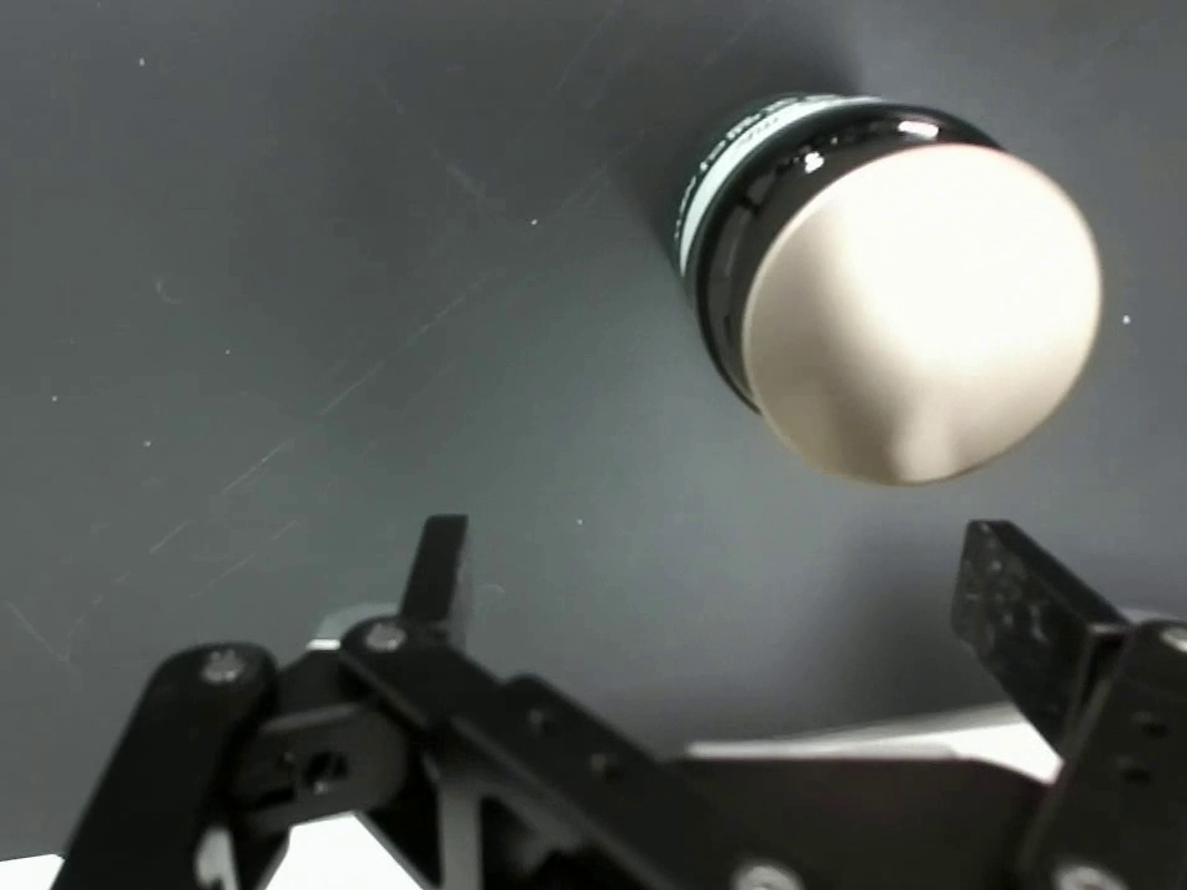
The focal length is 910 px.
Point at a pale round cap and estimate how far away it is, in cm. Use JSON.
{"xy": [921, 313], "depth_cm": 14.1}
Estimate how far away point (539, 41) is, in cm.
23.4
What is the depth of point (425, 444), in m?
0.281
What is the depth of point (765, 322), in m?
0.148
